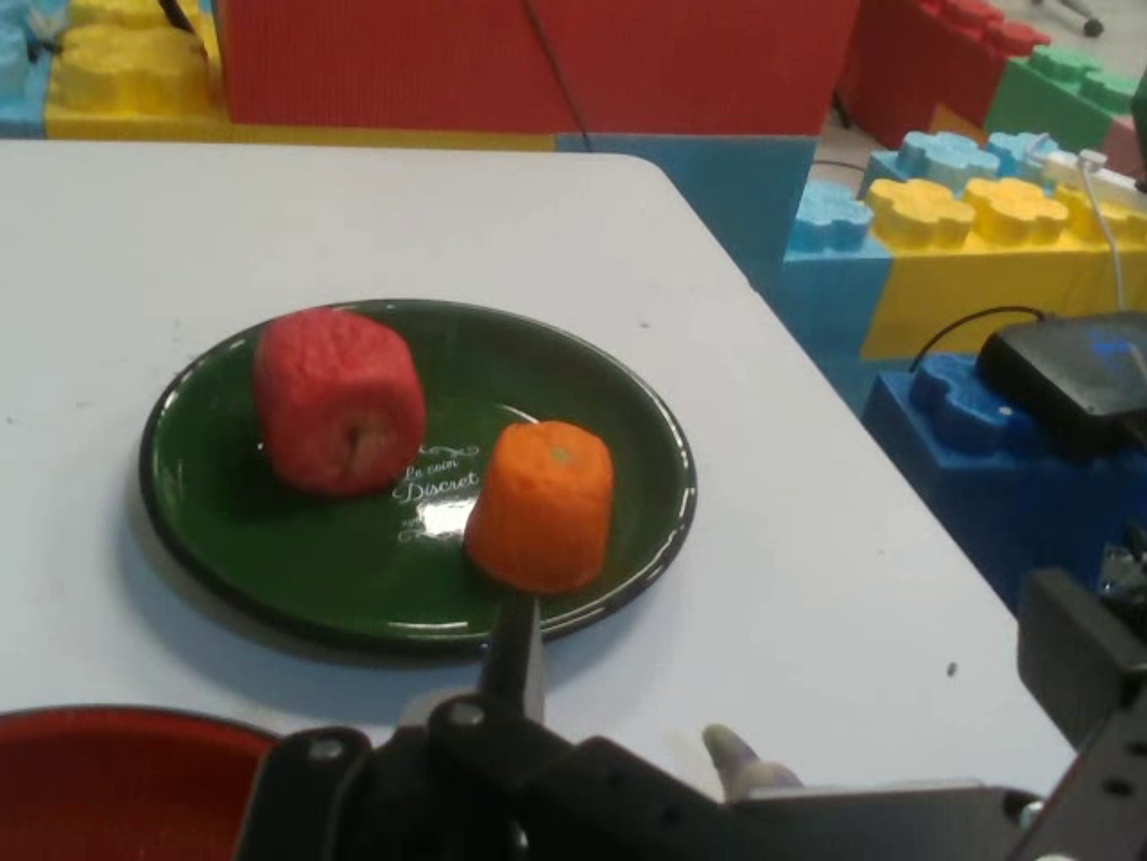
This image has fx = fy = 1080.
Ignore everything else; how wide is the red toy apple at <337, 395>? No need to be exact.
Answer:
7 cm
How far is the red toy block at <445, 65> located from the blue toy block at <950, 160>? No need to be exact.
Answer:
81 cm
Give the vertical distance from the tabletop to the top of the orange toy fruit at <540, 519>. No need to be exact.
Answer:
5 cm
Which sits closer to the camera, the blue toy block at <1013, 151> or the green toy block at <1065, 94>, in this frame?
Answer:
the blue toy block
